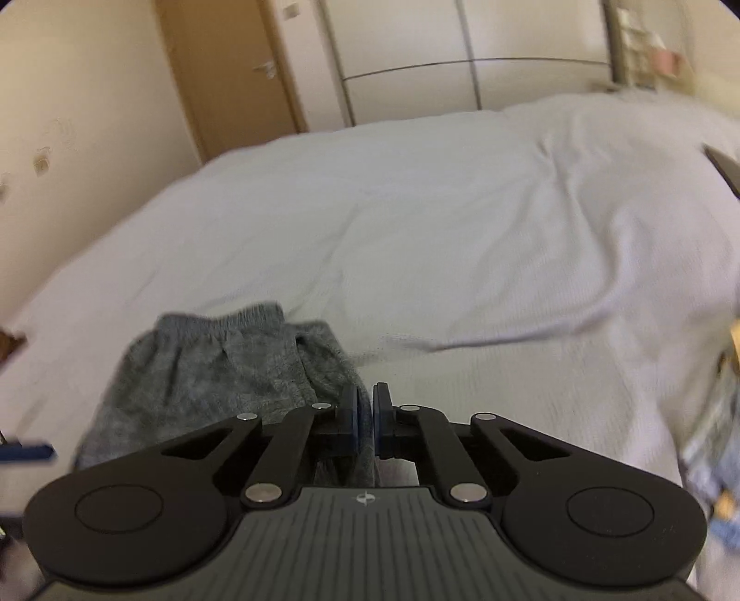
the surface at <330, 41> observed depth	169.0 cm
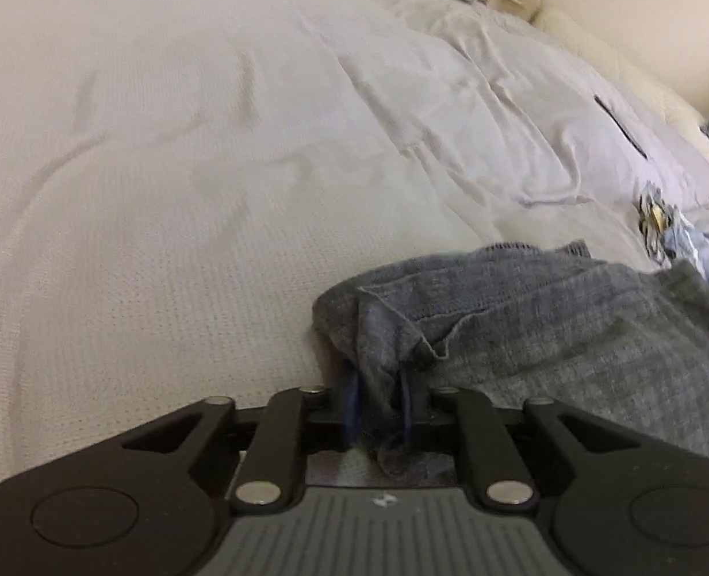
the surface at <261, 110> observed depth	33.4 cm
